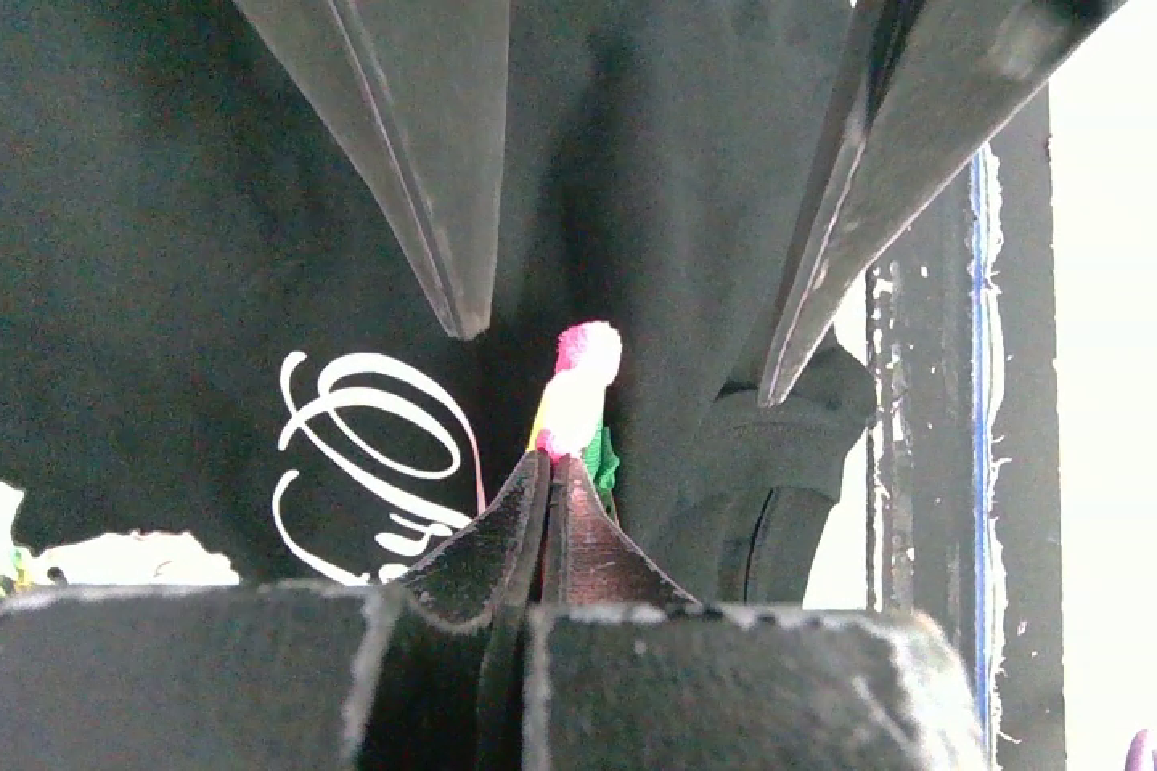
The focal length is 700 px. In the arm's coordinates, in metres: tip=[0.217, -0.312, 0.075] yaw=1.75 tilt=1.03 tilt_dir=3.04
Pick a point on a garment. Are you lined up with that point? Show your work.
Garment: at (155, 257)
Spot straight below the gripper: (483, 463)
Error right in the picture ≈ -0.085 m
Error up in the picture ≈ 0.051 m
Picture right, in the arm's axes = (cos(yaw), sin(yaw)) = (cos(1.75), sin(1.75)) = (-0.178, 0.984)
Picture up, in the arm's axes = (-sin(yaw), cos(yaw)) = (-0.984, -0.178)
Move = error right * picture right + error up * picture up = -0.085 * (-0.178, 0.984) + 0.051 * (-0.984, -0.178) = (-0.035, -0.093) m
Goal = tip + move = (0.217, -0.312) + (-0.035, -0.093) = (0.182, -0.405) m
Length of the move = sqrt((-0.035)^2 + (-0.093)^2) = 0.099 m
Lined up (within 0.02 m)? 0.099 >= 0.02, so no
